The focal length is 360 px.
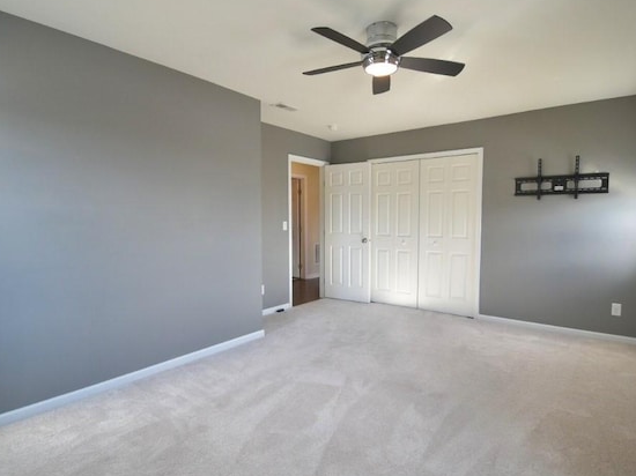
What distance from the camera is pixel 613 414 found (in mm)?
2406

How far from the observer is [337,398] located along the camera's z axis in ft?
8.65

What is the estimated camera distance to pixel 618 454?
199 cm

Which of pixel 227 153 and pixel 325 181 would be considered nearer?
pixel 227 153

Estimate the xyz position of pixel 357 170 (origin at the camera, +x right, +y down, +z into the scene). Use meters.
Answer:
(0.62, -1.04, 5.61)

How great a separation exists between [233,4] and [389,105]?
225cm

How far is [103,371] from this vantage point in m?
2.76

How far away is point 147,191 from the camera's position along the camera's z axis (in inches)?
119

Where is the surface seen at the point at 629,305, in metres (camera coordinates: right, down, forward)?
(3.23, 0.70, 3.72)

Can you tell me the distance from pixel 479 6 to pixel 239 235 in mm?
2764

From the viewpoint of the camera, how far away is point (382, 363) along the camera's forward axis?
327 centimetres

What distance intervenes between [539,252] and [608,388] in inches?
70.2

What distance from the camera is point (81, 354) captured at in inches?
104

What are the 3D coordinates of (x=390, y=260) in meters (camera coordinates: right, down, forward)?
(1.08, 0.34, 5.42)

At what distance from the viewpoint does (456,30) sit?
2.41 metres

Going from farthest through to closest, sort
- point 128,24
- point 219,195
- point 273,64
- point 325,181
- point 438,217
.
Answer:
point 325,181, point 438,217, point 219,195, point 273,64, point 128,24

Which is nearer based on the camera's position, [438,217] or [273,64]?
[273,64]

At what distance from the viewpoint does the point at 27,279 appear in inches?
94.2

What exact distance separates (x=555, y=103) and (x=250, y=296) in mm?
3922

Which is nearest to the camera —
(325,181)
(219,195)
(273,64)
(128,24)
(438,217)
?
(128,24)

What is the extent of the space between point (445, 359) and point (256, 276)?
6.85 ft

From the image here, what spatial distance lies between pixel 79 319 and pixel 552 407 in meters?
3.39

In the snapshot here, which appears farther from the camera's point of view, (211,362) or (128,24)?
(211,362)
